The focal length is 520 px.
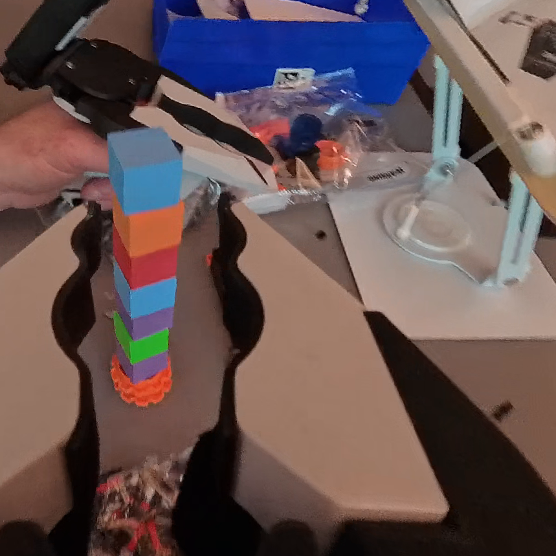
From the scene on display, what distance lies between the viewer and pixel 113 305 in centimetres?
39.1

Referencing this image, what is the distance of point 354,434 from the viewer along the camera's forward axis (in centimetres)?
7.7

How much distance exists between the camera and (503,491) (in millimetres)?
74

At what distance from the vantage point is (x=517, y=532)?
0.229ft

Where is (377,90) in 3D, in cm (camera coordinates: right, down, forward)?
(10.3, -21.6, 62.8)

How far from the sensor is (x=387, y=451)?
0.076 m

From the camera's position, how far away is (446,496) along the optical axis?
7.2 cm

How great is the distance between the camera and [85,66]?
316 mm

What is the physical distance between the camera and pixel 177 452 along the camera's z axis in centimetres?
33.1

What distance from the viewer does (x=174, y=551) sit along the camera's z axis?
0.292 m
